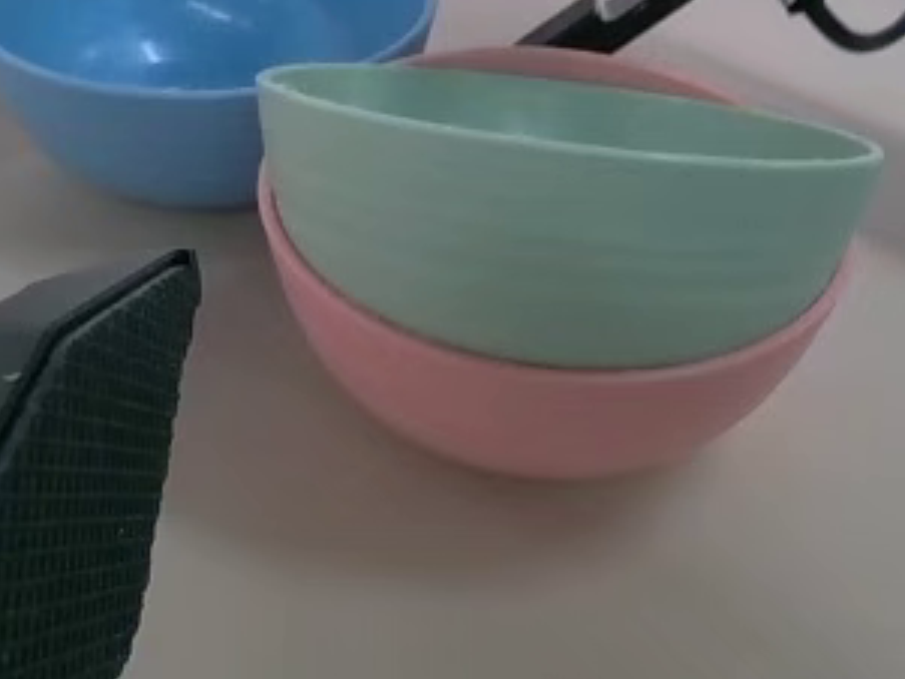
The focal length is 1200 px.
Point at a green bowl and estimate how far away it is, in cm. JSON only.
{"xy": [521, 220], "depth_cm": 19.7}
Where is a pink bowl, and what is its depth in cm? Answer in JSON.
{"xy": [476, 410], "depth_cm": 21.7}
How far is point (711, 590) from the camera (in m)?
0.24
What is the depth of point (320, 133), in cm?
20.6
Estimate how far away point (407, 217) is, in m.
0.20
